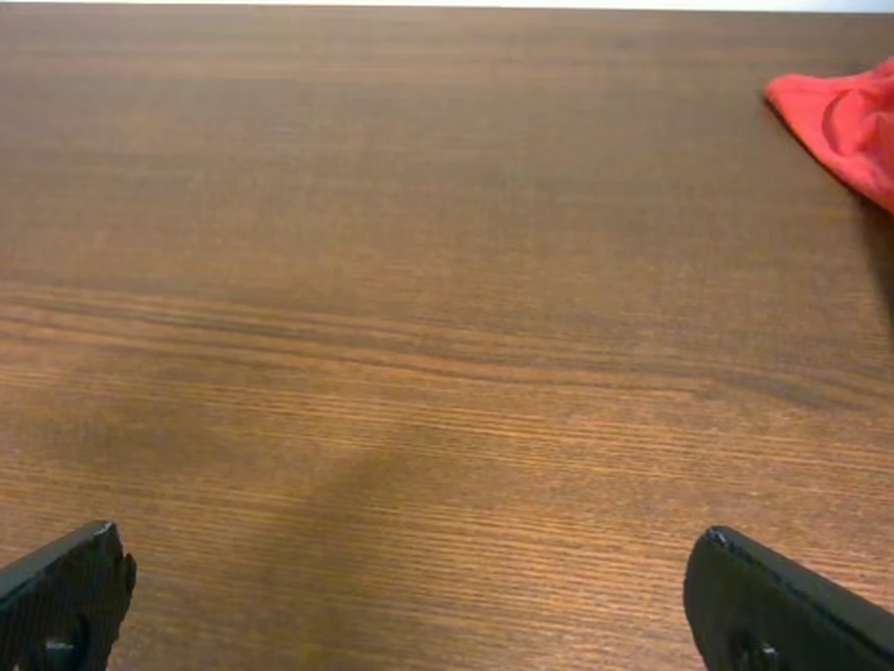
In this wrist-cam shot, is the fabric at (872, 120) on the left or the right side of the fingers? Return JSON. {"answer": "right"}
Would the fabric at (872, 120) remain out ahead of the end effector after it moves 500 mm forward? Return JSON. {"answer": false}
